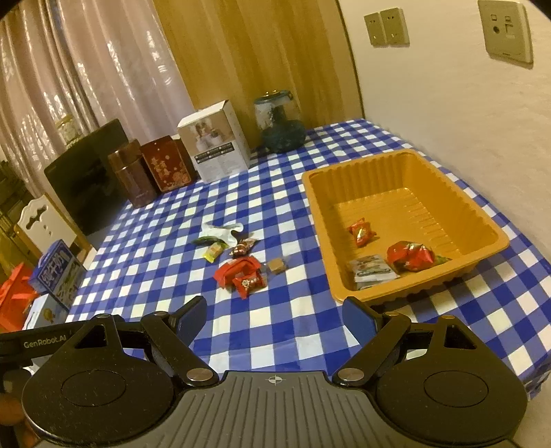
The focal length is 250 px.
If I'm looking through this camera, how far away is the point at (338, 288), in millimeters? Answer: 238mm
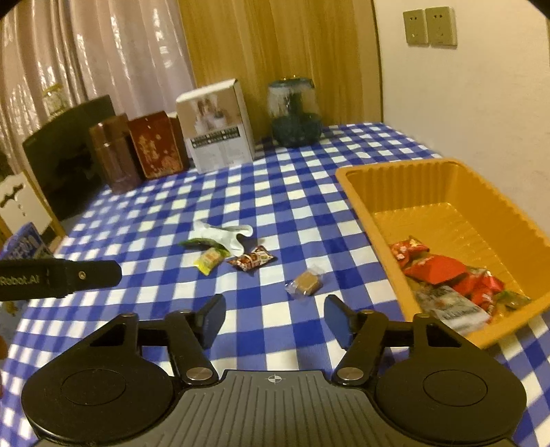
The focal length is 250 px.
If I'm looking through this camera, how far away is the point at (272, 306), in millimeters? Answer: 260mm
